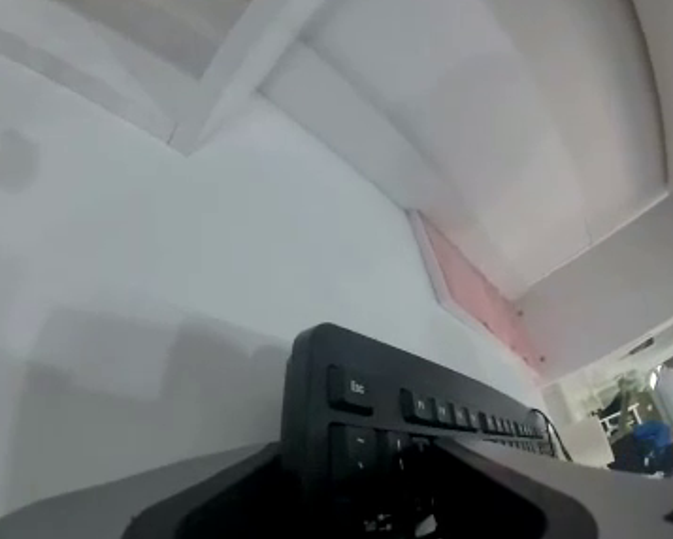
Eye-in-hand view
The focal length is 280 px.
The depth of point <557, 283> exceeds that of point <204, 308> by 16.9 inches.
